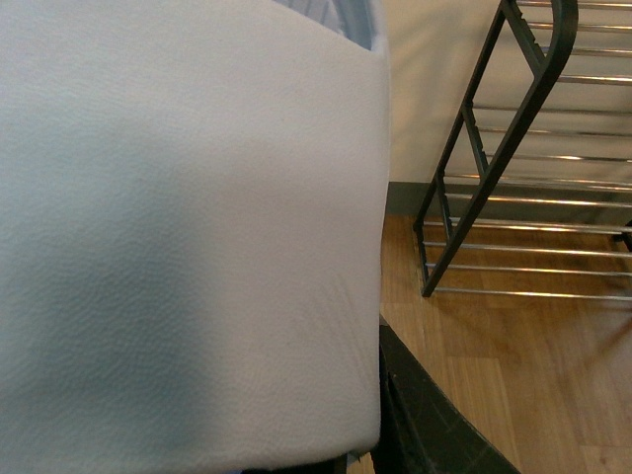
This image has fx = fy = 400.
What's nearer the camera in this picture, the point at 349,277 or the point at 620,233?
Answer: The point at 349,277
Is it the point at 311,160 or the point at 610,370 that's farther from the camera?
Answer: The point at 610,370
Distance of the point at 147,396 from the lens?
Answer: Around 5.6 centimetres
